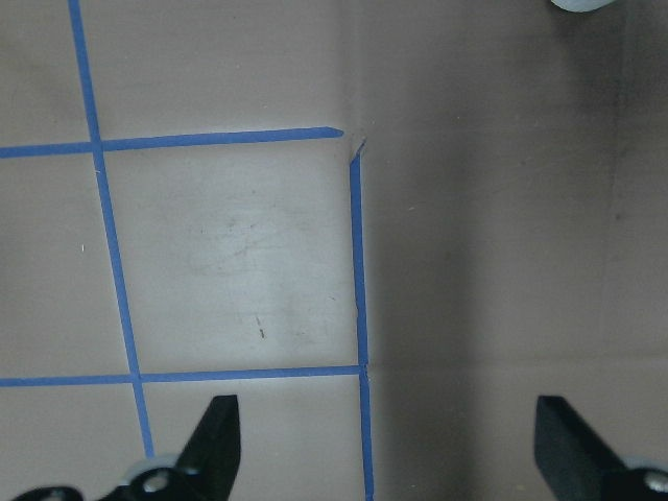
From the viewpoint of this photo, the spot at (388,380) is 0.499 metres away.
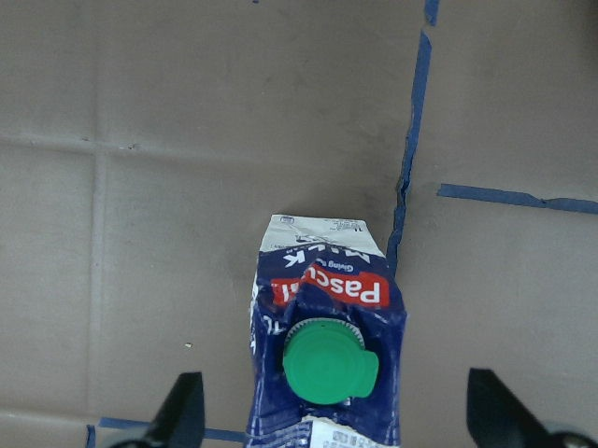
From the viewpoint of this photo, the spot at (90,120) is 0.331 metres away.
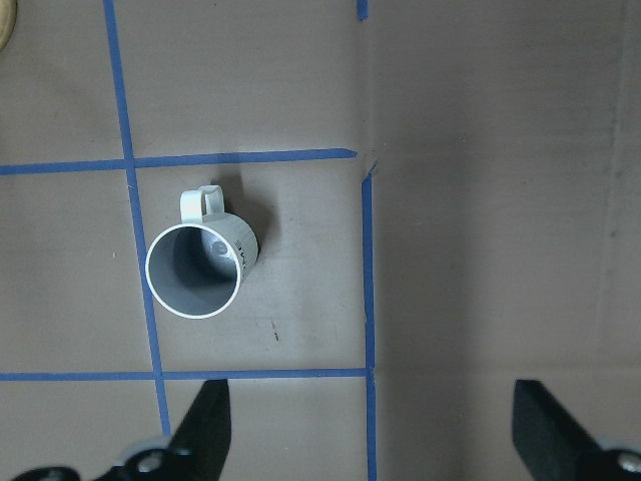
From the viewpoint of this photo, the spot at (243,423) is 0.534 metres away.
